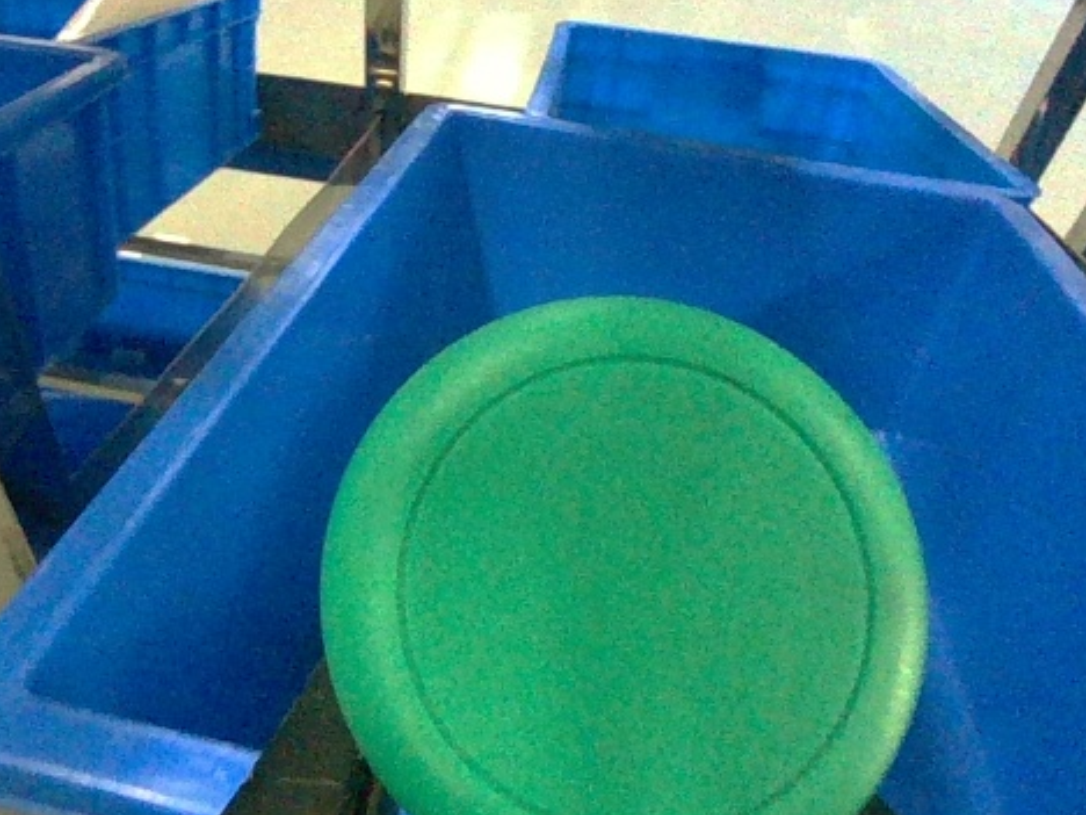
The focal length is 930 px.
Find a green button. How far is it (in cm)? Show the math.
Pixel: (623, 602)
Opposite edges: (321, 606), (927, 606)
Apparent size = 927 - 321 = 606 px
True size ≈ 4.2 cm
Distance = focal length * true size / apparent size = 930 * 4.2 / 606 = 6.4 cm
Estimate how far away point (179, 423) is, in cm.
28.2
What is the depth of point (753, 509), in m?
0.065
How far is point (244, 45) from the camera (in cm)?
94.4
